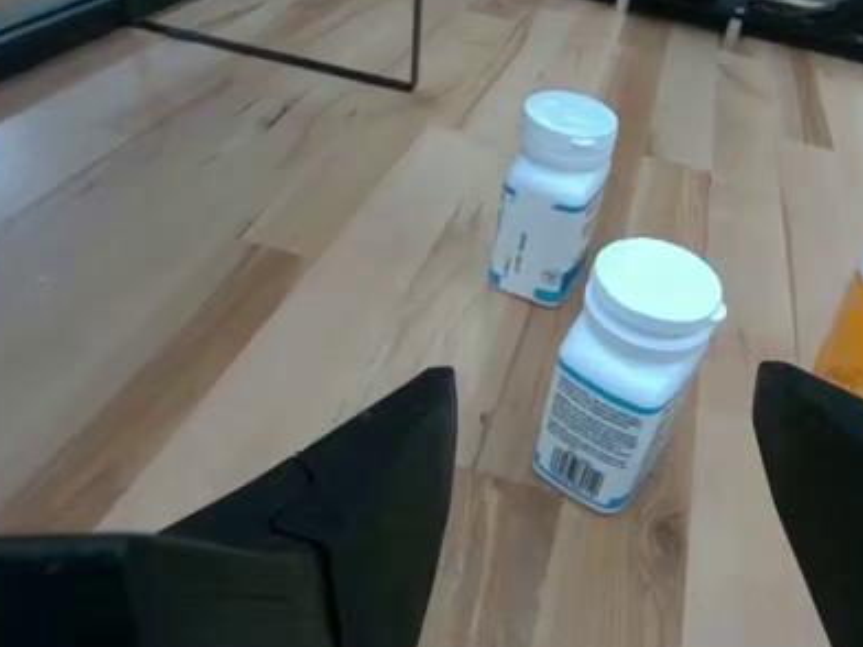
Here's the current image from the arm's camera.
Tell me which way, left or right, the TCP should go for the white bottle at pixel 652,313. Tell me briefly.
My answer: right.

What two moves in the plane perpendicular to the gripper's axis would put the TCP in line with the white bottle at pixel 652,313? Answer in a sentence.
You'd move 21 millimetres to the right and 23 millimetres down.

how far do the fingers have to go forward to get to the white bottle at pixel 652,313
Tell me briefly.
Close to 86 millimetres.

